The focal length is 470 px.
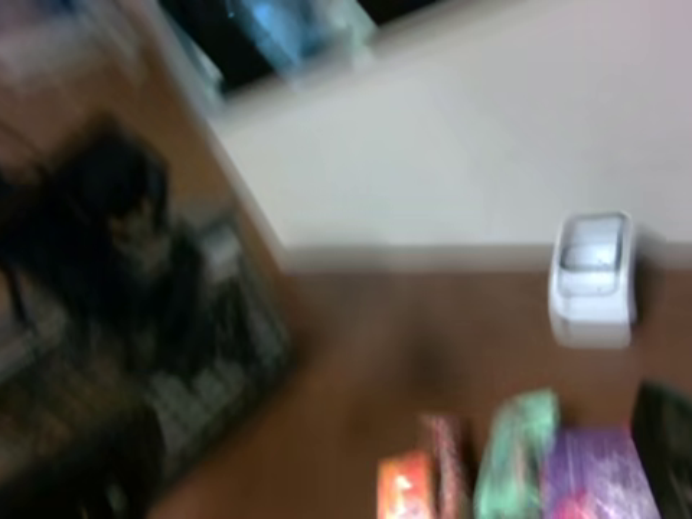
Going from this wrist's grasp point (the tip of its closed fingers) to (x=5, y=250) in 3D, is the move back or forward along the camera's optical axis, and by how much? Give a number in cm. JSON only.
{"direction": "forward", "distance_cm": 23.5}

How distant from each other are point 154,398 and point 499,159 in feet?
1.81

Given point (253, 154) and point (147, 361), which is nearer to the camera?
point (147, 361)

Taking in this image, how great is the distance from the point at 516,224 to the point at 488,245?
7.3 cm

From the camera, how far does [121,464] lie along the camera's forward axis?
0.08m

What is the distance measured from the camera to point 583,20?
1.578 feet

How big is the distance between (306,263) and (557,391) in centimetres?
70.5

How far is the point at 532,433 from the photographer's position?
1.352 feet

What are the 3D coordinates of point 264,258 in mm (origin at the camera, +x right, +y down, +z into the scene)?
(-204, -2, 1214)

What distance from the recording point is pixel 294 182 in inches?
39.15

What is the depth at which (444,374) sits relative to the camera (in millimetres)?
591

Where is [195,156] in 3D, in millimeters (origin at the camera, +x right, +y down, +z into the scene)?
(-363, -250, 1166)

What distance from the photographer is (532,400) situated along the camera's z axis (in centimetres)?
49.1

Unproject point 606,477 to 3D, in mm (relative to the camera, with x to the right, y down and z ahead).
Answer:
(195, 164, 333)

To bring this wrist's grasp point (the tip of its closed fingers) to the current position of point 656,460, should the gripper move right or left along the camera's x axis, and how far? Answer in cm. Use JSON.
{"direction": "right", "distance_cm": 5.0}

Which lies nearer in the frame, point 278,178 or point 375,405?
point 375,405

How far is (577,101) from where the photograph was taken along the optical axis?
0.53 m

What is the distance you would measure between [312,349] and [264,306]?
141 millimetres

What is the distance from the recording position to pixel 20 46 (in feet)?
3.91

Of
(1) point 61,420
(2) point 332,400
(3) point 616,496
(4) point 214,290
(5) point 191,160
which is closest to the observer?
(3) point 616,496

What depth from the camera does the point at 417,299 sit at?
0.76 meters

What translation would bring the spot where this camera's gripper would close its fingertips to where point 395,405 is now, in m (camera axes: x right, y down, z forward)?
(0.056, 0.150, 0.491)

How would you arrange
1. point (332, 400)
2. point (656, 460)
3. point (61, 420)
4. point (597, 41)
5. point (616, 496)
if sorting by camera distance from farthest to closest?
point (332, 400) → point (61, 420) → point (597, 41) → point (616, 496) → point (656, 460)

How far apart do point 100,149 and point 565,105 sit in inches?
19.51

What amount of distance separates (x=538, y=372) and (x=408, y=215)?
391mm

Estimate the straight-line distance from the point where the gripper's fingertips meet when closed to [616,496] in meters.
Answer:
0.32

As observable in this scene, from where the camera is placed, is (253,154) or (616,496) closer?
(616,496)
